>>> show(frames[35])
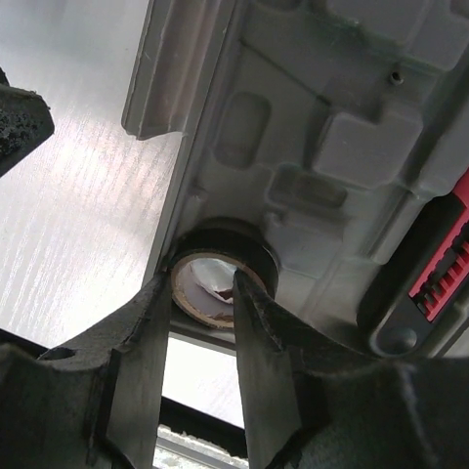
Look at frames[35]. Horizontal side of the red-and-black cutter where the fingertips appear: left
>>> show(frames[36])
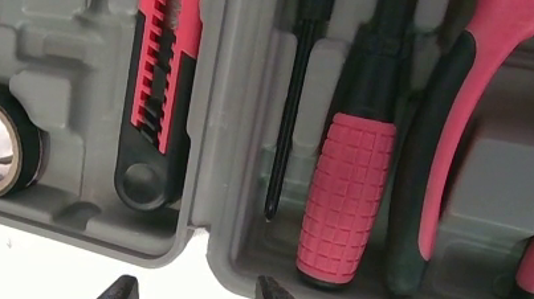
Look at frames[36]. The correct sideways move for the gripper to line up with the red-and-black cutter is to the left.
